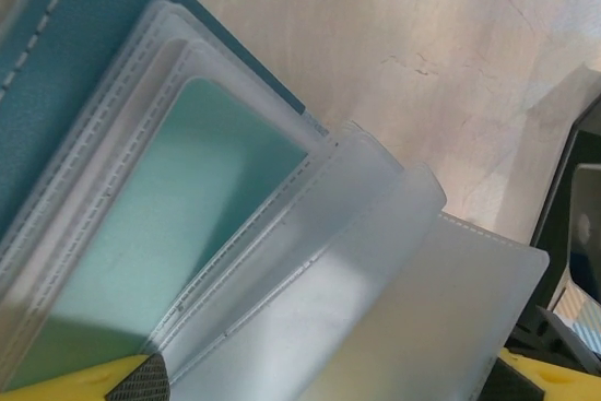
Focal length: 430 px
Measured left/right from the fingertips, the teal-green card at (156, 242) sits 3.2 centimeters to the left.
